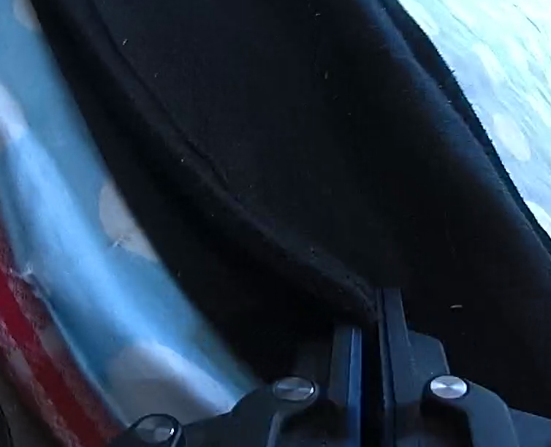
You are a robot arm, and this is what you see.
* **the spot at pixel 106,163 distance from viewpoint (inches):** 4.1
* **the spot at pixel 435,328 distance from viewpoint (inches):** 4.4
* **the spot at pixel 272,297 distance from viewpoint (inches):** 4.1
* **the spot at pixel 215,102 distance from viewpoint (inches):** 4.6
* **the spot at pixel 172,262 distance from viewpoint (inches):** 4.1
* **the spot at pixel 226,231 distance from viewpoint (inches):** 4.1
